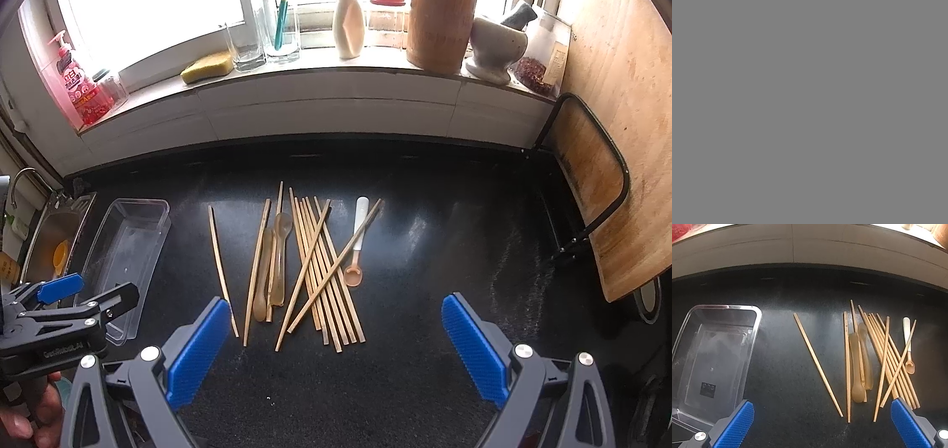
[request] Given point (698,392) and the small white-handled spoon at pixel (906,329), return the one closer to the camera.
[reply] Point (698,392).
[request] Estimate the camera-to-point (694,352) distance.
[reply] 13.3in.
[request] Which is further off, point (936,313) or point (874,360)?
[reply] Point (936,313).
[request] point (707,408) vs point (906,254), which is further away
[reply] Point (906,254).
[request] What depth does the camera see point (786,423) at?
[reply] 11.0in.
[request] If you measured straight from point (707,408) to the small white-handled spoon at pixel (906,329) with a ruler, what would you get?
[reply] 19.1in.
